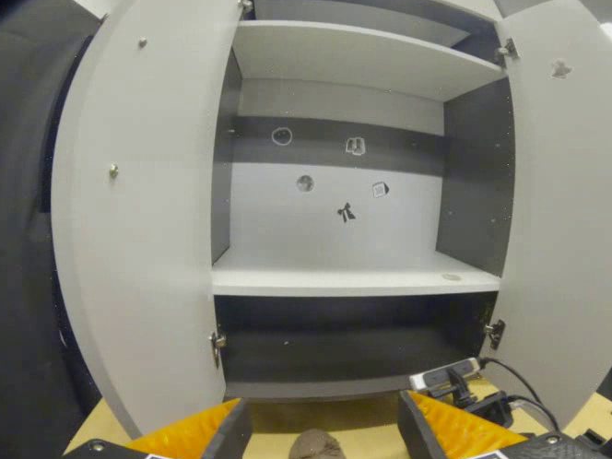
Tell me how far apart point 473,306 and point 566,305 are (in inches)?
9.95

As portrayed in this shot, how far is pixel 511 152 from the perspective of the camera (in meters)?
0.449

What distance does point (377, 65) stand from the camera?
0.515m

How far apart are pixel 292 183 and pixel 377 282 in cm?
32.0

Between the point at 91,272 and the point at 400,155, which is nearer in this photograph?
the point at 91,272

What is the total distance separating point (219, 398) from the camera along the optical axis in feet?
1.417

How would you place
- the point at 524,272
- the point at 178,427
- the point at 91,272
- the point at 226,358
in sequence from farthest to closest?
the point at 226,358
the point at 524,272
the point at 91,272
the point at 178,427

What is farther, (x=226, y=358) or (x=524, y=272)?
(x=226, y=358)

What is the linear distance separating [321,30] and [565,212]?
1.738 feet

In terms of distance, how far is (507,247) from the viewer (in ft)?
1.542

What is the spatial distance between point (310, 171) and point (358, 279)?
1.002ft

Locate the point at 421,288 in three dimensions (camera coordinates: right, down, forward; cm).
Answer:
(19.5, 11.2, 45.9)

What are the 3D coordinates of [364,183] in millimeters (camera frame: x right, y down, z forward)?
(133, -120, 659)

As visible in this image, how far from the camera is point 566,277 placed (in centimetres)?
32.3

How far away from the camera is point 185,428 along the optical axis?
93 mm

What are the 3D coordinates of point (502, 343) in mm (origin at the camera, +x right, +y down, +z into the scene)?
(384, 244, 439)

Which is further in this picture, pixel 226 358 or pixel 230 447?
pixel 226 358

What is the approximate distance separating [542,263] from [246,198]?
2.024 ft

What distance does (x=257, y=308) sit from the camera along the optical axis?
0.707 metres

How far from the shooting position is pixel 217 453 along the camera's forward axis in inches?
3.21

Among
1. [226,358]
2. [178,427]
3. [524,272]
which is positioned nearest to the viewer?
[178,427]

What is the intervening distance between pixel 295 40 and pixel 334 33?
0.240 feet

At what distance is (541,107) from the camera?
0.354 m
